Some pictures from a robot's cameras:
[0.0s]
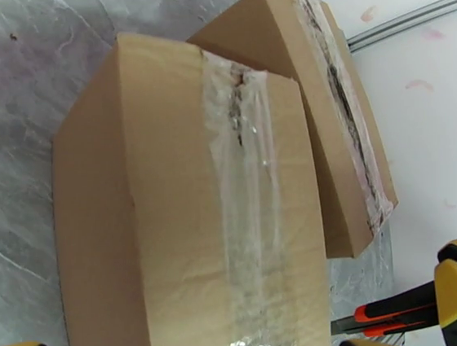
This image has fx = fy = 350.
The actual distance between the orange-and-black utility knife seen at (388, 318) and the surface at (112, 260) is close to 20.4 centimeters.
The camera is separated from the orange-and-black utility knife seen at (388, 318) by 22.2 centimeters.
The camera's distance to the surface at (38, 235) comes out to 24.6 centimeters.
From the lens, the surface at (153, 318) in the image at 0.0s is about 12.9 centimeters away.
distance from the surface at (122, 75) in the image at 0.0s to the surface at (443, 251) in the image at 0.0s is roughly 22.2 centimeters
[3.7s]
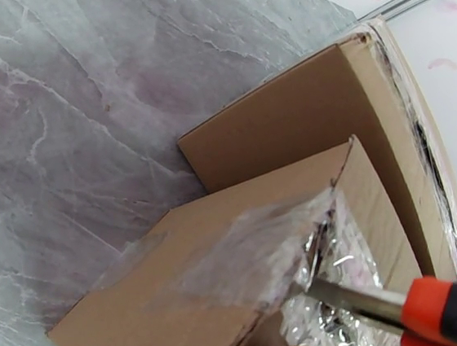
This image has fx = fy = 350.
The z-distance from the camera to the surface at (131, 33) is 28.2 centimeters.
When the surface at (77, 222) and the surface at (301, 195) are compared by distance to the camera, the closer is the surface at (301, 195).
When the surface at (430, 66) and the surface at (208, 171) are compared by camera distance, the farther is the surface at (430, 66).
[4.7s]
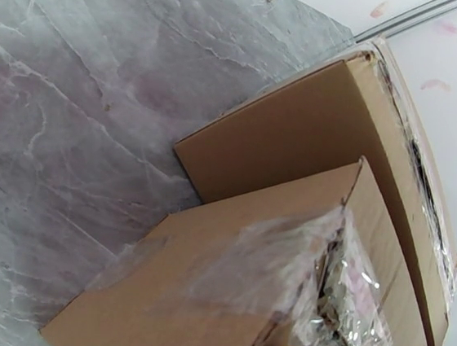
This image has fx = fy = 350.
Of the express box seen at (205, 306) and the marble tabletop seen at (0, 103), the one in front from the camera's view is the express box.
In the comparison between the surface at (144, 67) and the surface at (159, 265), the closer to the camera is the surface at (159, 265).
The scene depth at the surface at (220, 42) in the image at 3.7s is 35.3 centimeters.
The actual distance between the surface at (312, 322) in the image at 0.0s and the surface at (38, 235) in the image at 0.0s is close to 22.0 centimeters.
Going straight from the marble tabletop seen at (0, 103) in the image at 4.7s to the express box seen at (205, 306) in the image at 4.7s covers 19.0 centimeters.
